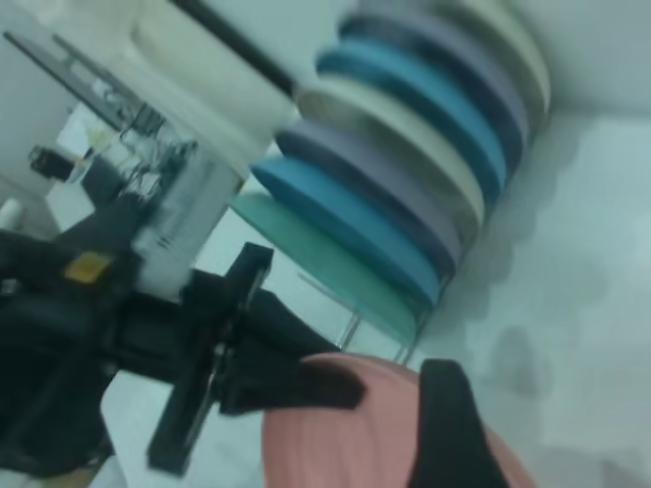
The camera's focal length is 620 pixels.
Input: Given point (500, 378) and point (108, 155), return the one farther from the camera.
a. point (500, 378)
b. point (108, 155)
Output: b. point (108, 155)
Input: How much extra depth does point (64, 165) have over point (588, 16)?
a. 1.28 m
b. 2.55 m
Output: b. 2.55 m
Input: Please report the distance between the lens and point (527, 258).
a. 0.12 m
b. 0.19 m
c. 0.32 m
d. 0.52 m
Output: d. 0.52 m
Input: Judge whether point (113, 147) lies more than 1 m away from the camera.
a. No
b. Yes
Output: b. Yes
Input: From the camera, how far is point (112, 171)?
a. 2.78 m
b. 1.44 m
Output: a. 2.78 m
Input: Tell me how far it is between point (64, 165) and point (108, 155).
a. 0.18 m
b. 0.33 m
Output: b. 0.33 m
